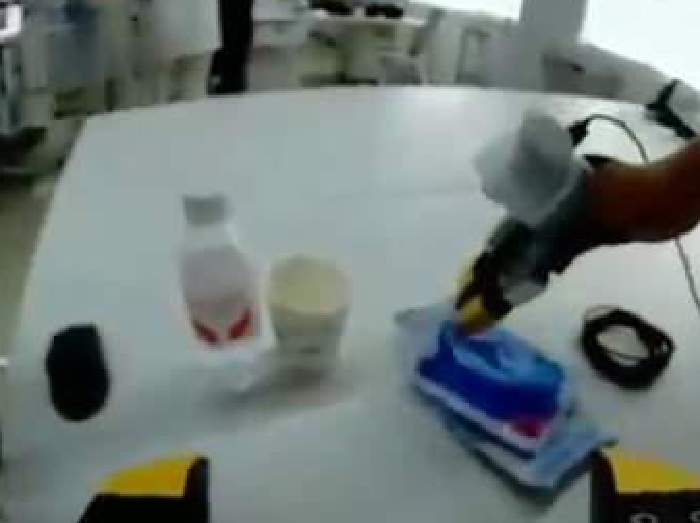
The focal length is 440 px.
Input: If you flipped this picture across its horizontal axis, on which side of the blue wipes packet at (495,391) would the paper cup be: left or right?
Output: Left
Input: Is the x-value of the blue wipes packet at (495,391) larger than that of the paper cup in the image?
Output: Yes
